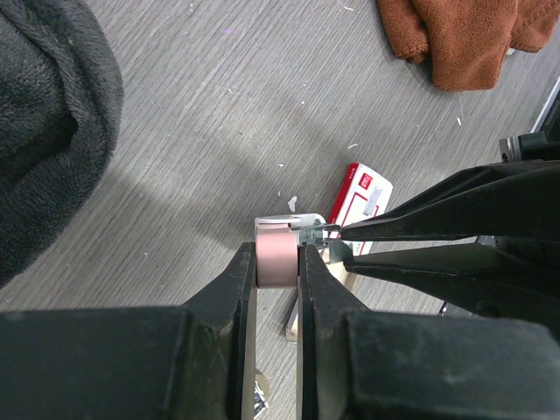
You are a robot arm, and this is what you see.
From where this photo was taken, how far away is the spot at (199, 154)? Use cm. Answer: 19.9 cm
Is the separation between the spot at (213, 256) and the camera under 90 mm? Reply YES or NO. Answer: NO
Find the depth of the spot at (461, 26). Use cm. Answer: 24.6 cm
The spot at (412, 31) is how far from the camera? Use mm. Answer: 244 mm
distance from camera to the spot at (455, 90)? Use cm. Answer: 27.7 cm
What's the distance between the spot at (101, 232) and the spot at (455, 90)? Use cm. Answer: 27.8 cm
